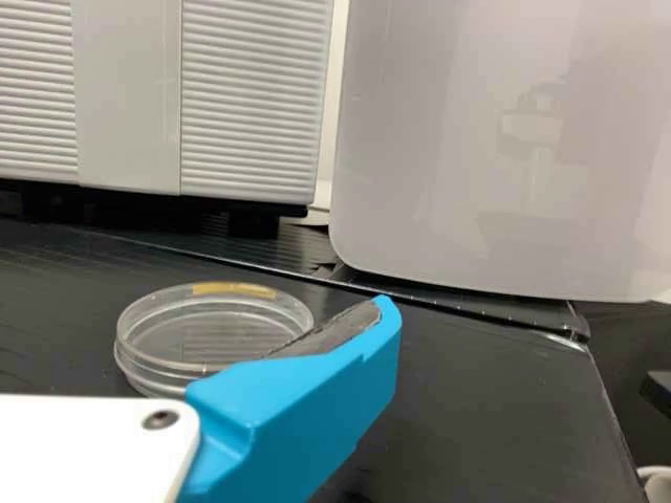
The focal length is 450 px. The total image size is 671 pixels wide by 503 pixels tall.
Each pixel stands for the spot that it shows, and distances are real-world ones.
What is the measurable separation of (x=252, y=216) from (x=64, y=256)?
0.640 ft

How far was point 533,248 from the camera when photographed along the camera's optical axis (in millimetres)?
337

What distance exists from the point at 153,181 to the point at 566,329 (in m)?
0.362

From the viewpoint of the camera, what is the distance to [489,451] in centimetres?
18.5

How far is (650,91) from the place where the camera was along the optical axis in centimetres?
29.1

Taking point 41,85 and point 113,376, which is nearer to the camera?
point 113,376

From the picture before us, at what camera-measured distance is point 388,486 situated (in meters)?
0.160

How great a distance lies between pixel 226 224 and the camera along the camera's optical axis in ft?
1.635

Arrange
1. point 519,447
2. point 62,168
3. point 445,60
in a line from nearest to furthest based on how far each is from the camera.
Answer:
point 519,447
point 445,60
point 62,168

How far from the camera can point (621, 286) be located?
1.114 ft

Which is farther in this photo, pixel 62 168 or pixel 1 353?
pixel 62 168

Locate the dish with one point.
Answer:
[214,329]

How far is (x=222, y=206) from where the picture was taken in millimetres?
453

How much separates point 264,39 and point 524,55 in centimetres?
21.4

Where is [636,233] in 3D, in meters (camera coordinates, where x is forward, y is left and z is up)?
(0.324, -0.211, 0.012)

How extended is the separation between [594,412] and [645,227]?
165 millimetres

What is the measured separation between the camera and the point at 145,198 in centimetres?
45.0

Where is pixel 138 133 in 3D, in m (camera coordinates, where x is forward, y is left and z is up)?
(0.407, 0.175, 0.104)
